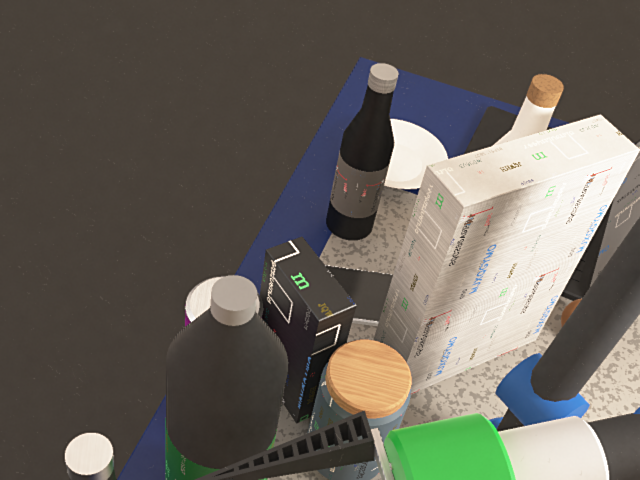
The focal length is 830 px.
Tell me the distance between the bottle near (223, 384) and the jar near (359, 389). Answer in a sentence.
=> In the real scene, the bottle near (223, 384) and the jar near (359, 389) are separated by 7.3 inches, point to point.
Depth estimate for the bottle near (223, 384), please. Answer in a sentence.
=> From the viewpoint of this photo, the bottle near (223, 384) is 22.0 inches away.
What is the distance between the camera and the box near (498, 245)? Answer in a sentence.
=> The box near (498, 245) lies at roughly 28.9 inches from the camera.
